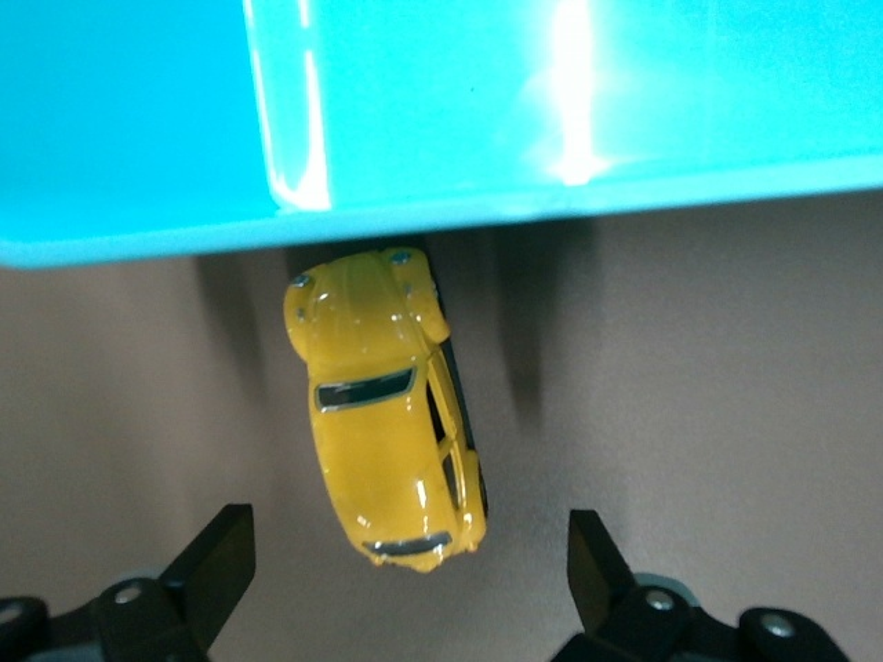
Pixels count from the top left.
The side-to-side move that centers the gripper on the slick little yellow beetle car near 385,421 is 0.7cm left.
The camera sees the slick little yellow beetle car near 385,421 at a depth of 15.3cm.
